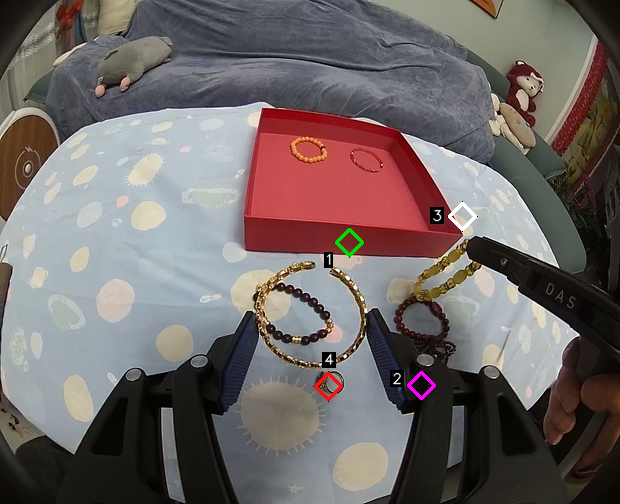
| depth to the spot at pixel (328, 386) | 0.174 meters |
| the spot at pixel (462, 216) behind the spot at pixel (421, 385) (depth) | 0.280 meters |
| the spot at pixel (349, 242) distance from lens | 0.230 meters |
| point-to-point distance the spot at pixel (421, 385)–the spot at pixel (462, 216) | 0.373 meters |
